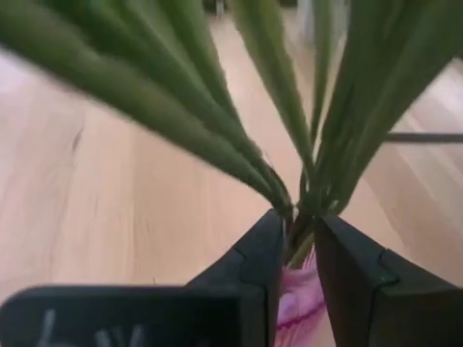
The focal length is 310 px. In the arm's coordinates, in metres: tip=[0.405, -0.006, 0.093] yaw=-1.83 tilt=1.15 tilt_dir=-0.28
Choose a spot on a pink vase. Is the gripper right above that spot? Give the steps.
Pink vase: at (302, 299)
Where the gripper would land: (292, 267)
Gap right in the image: about 0.004 m
Gap up in the image: about -0.009 m
Image right, in the arm's axes = (cos(yaw), sin(yaw)) = (cos(-1.83), sin(-1.83)) = (-0.256, -0.967)
Image up, in the arm's axes = (-sin(yaw), cos(yaw)) = (0.967, -0.256)
Move = gap right * image right + gap up * image up = 0.004 * (-0.256, -0.967) + (-0.009) * (0.967, -0.256) = (-0.010, -0.002) m
New position = tip + move = (0.405, -0.006) + (-0.010, -0.002) = (0.395, -0.008) m
Length of the move = sqrt((-0.010)^2 + (-0.002)^2) = 0.010 m
Lined up (within 0.02 m)? 0.010 < 0.02, so yes
